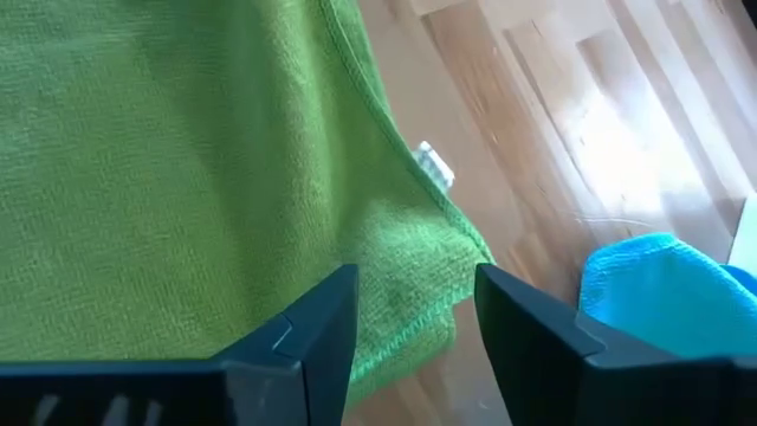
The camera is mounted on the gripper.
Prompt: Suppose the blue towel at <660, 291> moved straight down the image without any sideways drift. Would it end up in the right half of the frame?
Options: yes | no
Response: yes

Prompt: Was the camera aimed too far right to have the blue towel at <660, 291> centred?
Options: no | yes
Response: no

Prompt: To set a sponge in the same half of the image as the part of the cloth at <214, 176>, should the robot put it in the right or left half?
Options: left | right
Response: left

